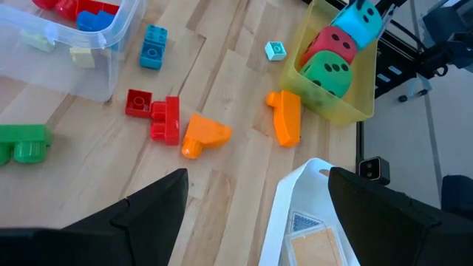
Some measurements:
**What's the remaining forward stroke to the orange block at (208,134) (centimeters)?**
The orange block at (208,134): 22.4 centimeters.

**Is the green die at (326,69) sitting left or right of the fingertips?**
I'd say right.

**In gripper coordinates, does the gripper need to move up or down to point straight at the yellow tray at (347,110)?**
In the end effector's frame, the vertical direction toward the yellow tray at (347,110) is down.

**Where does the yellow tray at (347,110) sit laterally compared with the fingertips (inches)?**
Something like 7.5 inches to the right.

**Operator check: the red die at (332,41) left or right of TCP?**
It's right for the red die at (332,41).

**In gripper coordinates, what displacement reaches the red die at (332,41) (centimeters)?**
Using the gripper's own axes, the move from the fingertips to the red die at (332,41) is 17.0 centimeters to the right, 7.0 centimeters up and 39.7 centimeters forward.

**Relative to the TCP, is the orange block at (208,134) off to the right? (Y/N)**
N

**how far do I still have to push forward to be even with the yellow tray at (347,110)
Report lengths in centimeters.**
It's 33.7 centimeters.

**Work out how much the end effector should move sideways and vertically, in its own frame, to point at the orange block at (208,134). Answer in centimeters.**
It's 5.4 centimeters to the left and 5.9 centimeters down in the gripper's frame.

